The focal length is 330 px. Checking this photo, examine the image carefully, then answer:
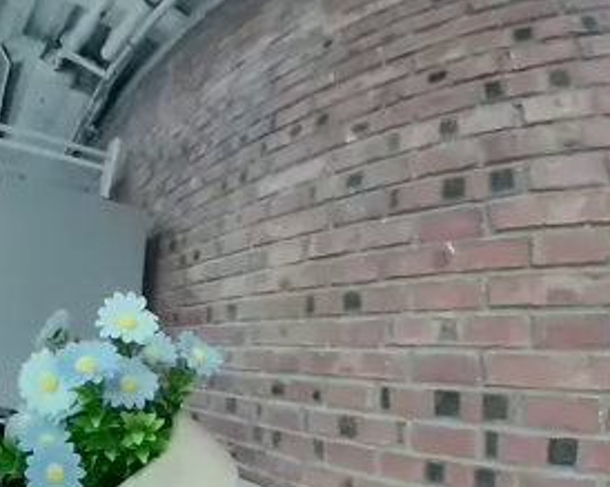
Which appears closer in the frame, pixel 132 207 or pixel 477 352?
pixel 477 352

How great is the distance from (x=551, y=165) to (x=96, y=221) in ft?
3.723

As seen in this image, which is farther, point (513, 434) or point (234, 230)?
point (234, 230)

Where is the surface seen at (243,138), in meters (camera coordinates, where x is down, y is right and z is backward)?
(-0.288, -0.170, -0.976)

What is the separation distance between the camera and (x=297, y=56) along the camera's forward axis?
3.005 feet

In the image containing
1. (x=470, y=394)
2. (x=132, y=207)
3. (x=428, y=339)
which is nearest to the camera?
(x=470, y=394)

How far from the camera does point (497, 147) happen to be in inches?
19.51

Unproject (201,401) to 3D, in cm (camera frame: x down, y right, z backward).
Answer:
(41.4, -30.1, -86.4)

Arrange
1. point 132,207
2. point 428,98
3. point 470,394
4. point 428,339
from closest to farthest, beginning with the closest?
1. point 470,394
2. point 428,339
3. point 428,98
4. point 132,207

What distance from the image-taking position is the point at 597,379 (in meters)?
0.307

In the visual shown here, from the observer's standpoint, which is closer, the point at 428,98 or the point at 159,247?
the point at 428,98

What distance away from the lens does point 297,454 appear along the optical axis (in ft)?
1.983

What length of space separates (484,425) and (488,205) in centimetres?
34.0

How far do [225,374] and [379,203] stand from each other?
55.3 cm

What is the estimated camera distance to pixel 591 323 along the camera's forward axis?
33.6 cm

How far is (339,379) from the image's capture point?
58.0 centimetres

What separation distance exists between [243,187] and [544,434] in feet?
2.802

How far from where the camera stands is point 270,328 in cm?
73.3

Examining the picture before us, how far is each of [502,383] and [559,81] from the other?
0.496 metres

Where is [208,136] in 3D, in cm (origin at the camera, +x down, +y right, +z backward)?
(-34.3, -30.8, -112.5)

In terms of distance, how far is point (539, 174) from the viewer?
440mm

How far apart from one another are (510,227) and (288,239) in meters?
0.455

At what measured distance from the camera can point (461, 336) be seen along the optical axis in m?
0.453
